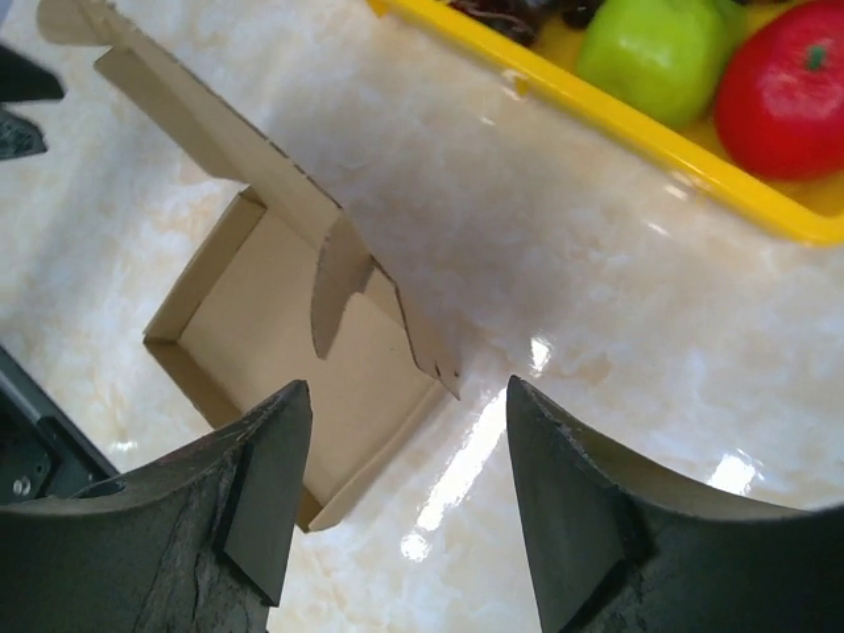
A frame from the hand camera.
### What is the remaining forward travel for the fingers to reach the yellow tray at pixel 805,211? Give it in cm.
9.6 cm

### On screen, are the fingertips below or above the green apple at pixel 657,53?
Below

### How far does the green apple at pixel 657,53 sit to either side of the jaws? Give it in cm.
Right 11.6 cm

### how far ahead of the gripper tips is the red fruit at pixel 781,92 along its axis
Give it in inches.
5.4 in

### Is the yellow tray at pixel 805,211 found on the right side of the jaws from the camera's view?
Yes

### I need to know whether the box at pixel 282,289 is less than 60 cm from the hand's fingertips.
Yes

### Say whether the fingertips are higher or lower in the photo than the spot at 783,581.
Higher

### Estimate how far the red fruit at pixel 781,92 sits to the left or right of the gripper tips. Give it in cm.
Right 16.0 cm

